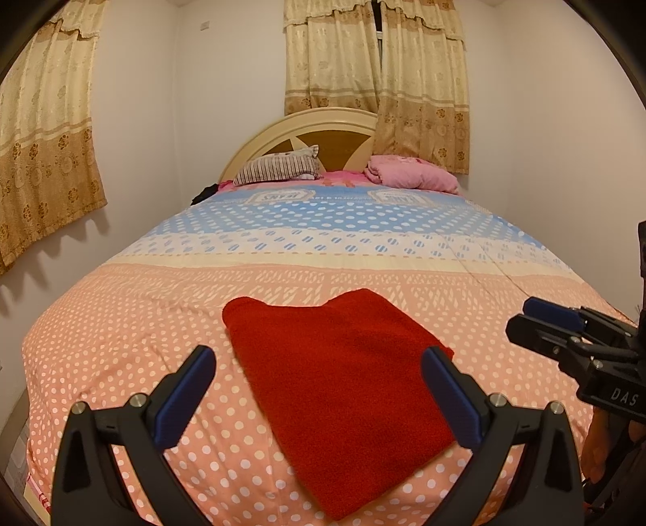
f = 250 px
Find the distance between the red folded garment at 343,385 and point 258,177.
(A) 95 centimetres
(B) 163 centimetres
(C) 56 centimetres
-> (B) 163 centimetres
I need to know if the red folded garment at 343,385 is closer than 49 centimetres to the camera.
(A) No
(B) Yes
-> (B) Yes
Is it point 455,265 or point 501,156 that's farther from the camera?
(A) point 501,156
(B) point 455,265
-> (A) point 501,156
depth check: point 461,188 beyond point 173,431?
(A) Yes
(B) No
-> (A) Yes
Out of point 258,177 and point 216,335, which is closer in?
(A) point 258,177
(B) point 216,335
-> (B) point 216,335
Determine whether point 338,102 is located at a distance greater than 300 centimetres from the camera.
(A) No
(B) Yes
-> (A) No
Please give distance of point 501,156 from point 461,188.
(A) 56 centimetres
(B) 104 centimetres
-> (A) 56 centimetres
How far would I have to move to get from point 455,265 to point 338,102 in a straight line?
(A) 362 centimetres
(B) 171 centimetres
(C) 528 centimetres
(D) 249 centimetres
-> (B) 171 centimetres
